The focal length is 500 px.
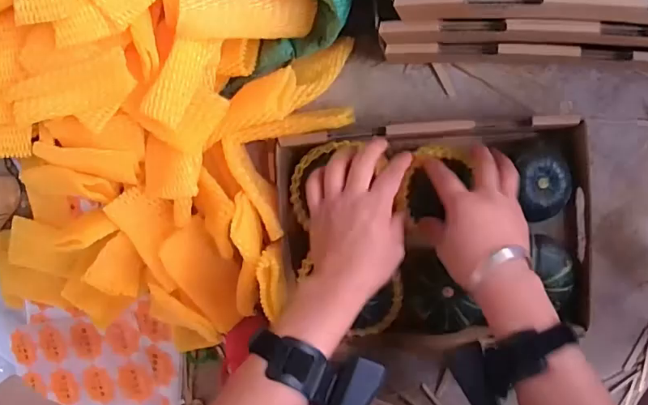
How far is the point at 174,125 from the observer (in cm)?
42.8

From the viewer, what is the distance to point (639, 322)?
49.1 cm

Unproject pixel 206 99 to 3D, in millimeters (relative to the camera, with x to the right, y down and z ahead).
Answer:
(-111, -97, 454)

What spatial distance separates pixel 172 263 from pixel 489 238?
1.072 ft

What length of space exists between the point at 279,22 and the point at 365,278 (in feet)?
0.777

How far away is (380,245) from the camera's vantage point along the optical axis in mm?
399

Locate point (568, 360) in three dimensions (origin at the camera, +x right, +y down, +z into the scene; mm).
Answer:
(169, 109, 302)

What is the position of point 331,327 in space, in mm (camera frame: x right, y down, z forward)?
(5, 95, 371)

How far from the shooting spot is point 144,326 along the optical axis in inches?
24.19

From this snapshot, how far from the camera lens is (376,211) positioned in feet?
1.298

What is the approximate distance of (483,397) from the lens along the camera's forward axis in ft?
1.164

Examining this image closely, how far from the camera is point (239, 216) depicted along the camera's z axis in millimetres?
458

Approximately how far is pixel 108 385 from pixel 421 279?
1.539 feet

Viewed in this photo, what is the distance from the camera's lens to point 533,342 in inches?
12.56

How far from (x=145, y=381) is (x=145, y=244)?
225mm

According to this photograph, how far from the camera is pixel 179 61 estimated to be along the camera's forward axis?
421mm
